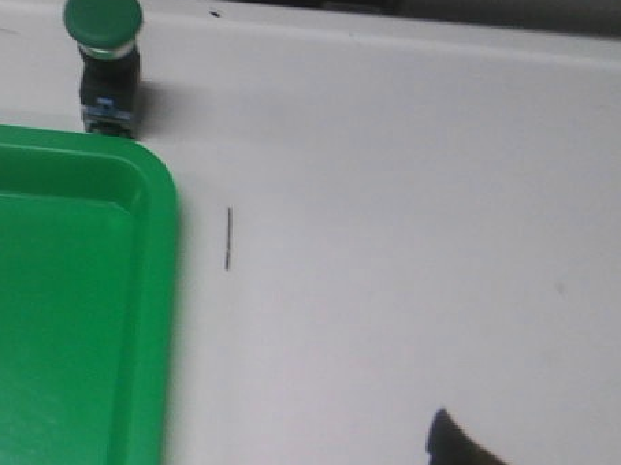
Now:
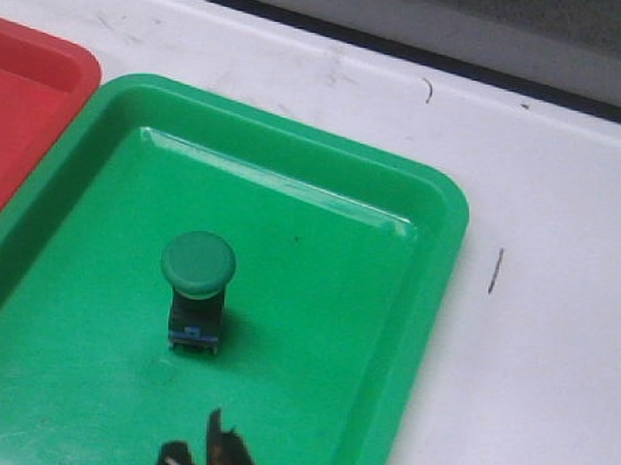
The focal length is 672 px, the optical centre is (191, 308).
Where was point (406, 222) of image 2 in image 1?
[117, 208]
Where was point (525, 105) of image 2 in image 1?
[215, 13]
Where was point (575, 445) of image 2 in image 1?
[349, 417]
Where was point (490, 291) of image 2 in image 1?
[228, 267]
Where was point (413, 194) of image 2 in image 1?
[111, 177]
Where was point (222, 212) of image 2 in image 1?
out of view
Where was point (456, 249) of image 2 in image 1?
[173, 238]
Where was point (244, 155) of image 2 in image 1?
out of view
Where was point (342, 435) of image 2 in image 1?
out of view
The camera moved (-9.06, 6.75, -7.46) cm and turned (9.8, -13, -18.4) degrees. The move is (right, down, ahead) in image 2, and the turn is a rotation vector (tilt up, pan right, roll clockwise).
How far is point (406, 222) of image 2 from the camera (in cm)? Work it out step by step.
In image 1: (117, 208)
Lens distortion: small
With the camera's turn undone = (117, 208) rotated by (-9.8, 13, 18.4) degrees = (285, 328)
Shift in x = 285 − 406 = -121 px
Pixels from centre = 285 − 191 = 94 px
Depth = (focal length × move right − pixels from centre × move ahead) / shift = (672 × (-9.06) − 94 × (-7.46)) / (-121) = (-6088.32 − (-701.24)) / (-121) = -5387.08 / (-121) = 44.5 cm
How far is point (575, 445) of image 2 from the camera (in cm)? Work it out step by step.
In image 1: (349, 417)
Lens distortion: small
With the camera's turn undone = (349, 417) rotated by (-9.8, 13, 18.4) degrees = (463, 630)
Shift in y = 630 − 445 = 185 px
Pixels from centre = 630 − 308 = 322 px
Depth = (focal length × move down − pixels from centre × move ahead) / shift = (672 × 6.75 − 322 × (-7.46)) / 185 = (4536 − (-2402.12)) / 185 = 6938.12 / 185 = 37.5 cm
